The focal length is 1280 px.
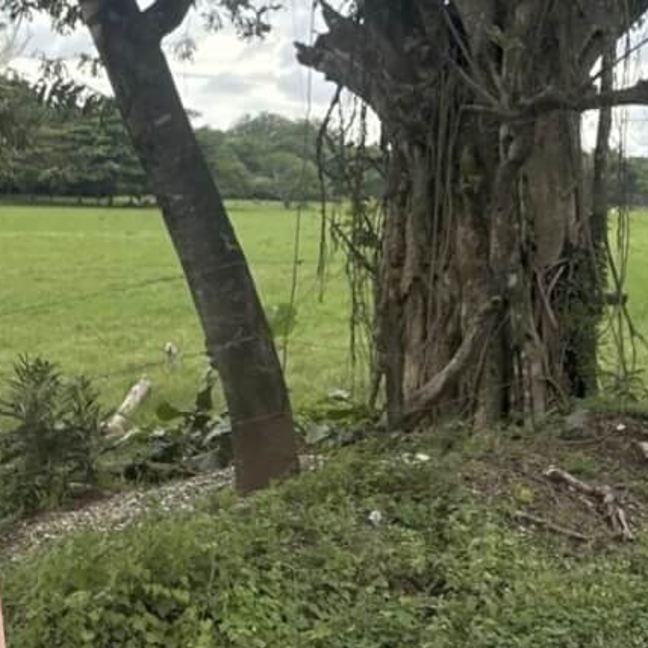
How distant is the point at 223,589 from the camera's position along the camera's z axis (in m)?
5.56

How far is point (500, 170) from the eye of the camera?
8.77m

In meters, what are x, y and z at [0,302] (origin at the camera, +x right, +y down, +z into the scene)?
(-5.43, -0.39, 21.63)

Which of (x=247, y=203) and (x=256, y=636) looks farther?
(x=247, y=203)

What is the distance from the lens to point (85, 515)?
8227mm

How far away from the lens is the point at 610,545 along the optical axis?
7.04 meters

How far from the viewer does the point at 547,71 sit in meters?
8.59

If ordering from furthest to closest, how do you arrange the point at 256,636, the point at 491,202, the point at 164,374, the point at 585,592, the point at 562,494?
the point at 164,374
the point at 491,202
the point at 562,494
the point at 585,592
the point at 256,636

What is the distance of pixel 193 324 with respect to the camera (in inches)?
761

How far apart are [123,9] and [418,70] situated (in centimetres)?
279

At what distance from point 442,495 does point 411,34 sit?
11.3ft

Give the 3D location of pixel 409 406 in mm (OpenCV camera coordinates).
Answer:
(604, 565, 9252)

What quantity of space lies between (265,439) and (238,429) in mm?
165

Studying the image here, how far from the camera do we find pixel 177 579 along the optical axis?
5.55 m

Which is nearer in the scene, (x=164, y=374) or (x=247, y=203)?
(x=247, y=203)

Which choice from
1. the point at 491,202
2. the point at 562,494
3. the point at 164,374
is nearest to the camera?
the point at 562,494

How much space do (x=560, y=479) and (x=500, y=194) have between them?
7.09 feet

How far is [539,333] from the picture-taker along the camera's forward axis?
9.15m

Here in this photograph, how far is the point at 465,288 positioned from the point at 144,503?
2.69 metres

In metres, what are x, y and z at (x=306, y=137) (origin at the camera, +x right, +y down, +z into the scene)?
(-0.13, -1.38, 9.34)

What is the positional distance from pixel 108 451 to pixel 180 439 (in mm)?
614

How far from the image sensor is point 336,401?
36.8 ft

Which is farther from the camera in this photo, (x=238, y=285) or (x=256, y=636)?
(x=238, y=285)
